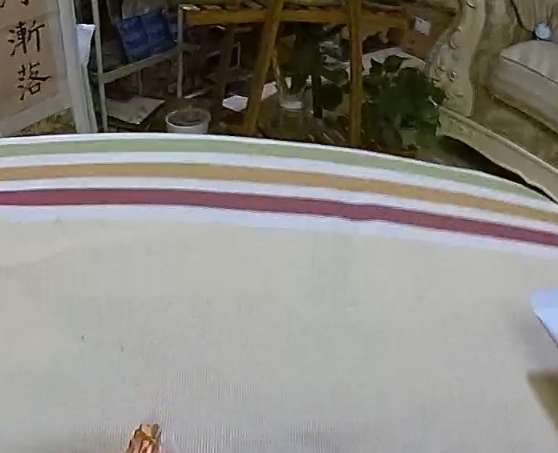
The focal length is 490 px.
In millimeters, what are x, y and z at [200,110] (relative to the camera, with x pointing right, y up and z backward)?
(-198, 318, -1284)

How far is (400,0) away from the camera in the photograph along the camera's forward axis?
111.5cm

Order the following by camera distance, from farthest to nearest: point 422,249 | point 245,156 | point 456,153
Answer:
point 456,153, point 245,156, point 422,249

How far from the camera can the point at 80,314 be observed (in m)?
0.147

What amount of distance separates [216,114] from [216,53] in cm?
21.3

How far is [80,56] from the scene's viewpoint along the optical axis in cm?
87.3

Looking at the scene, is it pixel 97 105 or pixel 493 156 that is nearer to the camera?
pixel 97 105

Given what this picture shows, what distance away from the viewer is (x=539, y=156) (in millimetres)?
1313

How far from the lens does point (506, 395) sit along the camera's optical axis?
0.463 ft

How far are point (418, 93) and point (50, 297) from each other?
130.5 cm

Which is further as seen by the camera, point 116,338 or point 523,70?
point 523,70

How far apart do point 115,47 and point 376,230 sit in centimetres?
117.3

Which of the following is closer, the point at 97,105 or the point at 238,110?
the point at 97,105

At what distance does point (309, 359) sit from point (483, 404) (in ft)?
0.190

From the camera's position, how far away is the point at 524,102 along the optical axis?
125.1 cm

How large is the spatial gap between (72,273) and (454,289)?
139 mm

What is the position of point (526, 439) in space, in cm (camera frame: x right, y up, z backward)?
(7.9, -6.0, -12.9)

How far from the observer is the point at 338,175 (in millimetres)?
226

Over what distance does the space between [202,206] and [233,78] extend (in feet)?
3.856

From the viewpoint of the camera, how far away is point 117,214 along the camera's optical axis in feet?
0.619

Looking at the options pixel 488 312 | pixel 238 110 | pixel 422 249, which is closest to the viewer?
pixel 488 312

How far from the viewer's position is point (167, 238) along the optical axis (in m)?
0.179

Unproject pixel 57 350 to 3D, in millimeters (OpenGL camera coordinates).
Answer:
(-67, -36, -135)
